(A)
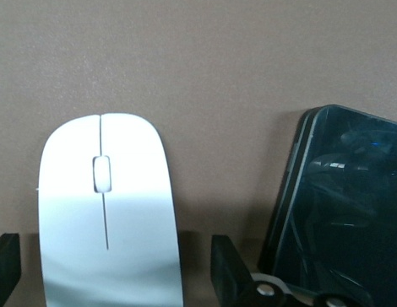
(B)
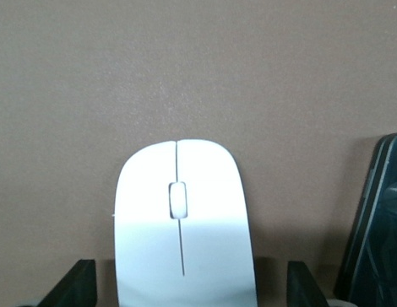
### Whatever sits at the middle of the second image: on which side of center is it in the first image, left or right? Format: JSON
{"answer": "left"}

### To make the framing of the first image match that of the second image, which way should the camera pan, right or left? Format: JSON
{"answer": "left"}

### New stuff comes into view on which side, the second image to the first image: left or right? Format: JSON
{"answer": "right"}

